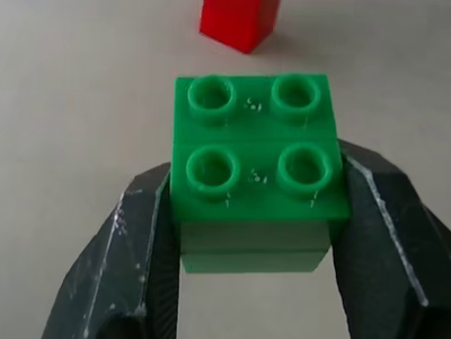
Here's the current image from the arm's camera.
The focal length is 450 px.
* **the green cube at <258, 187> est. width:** 3 centimetres
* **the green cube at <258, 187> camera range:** 8 centimetres
